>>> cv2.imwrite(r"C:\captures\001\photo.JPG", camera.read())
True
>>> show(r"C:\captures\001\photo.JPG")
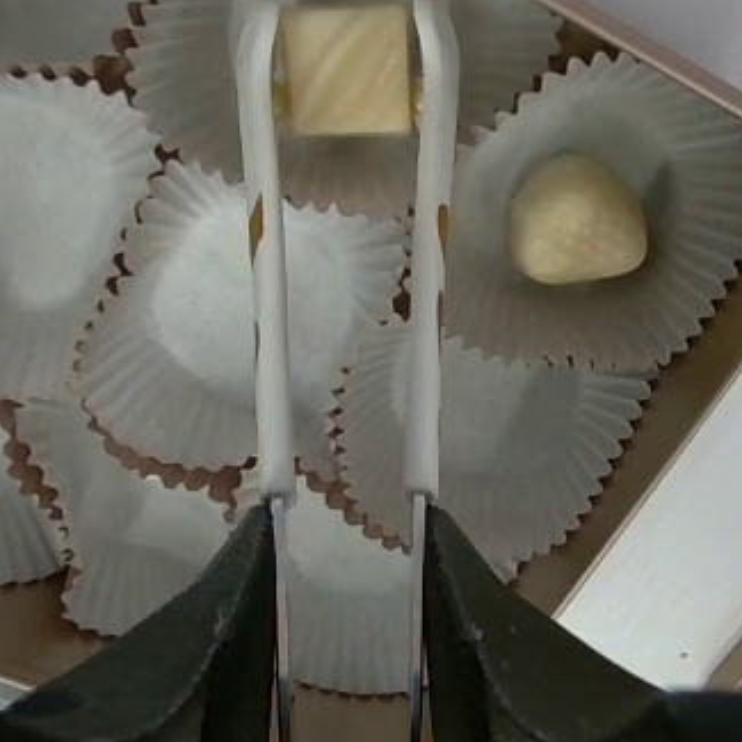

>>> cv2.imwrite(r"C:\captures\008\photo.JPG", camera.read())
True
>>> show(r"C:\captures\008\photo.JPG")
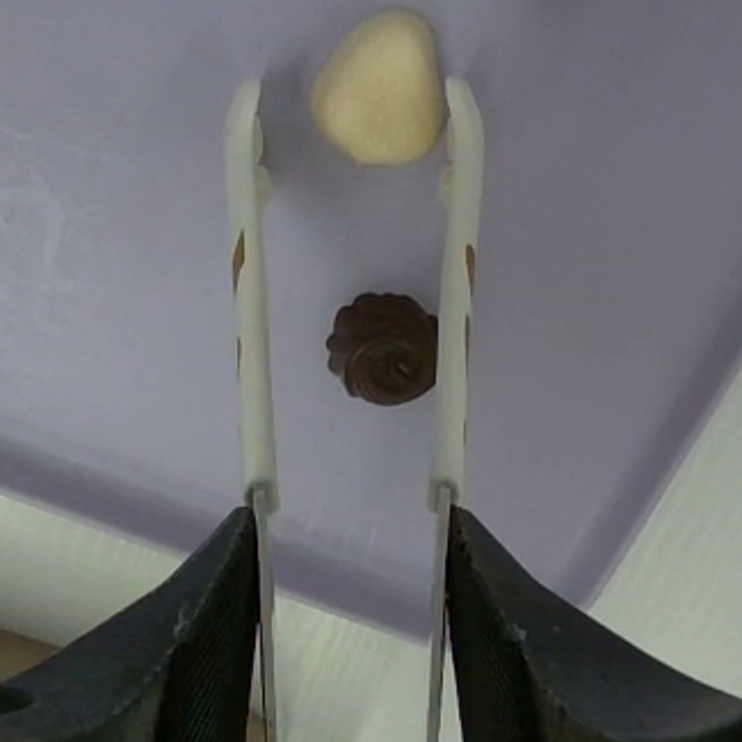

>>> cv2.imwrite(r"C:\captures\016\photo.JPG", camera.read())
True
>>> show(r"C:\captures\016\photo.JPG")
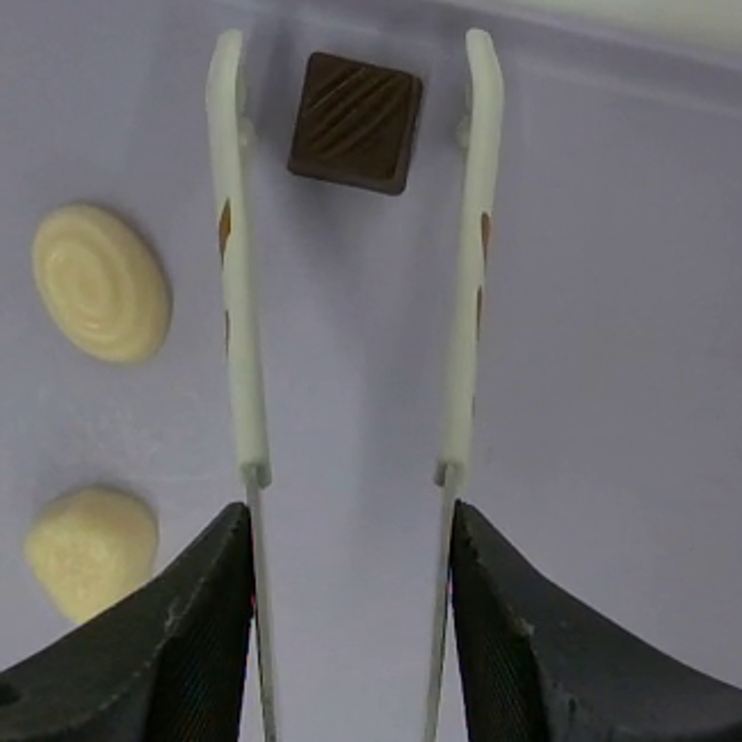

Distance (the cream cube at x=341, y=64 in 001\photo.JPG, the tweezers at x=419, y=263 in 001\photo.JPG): 0.044 m.
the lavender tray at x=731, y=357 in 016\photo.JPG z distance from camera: 0.212 m.
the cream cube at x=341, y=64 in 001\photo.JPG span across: 0.026 m.
